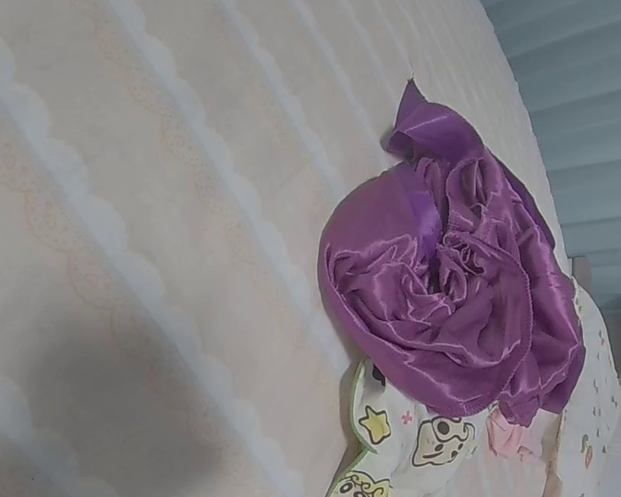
| the point at column 434, row 409 or the point at column 231, row 433 in front | point at column 231, row 433 |
| camera-to-point at column 284, row 216 distance (centimetres) | 23.1 |
| distance from camera to the point at column 470, row 425 (centimetres) | 24.8 |
| the point at column 42, row 221 camera depth (centimetres) | 12.9 |
| distance from the point at column 423, row 45 to the point at column 42, row 221 (centimetres) | 49.0 |
| nearer item, the point at column 423, row 45 vs the point at column 331, row 227 | point at column 331, row 227 |
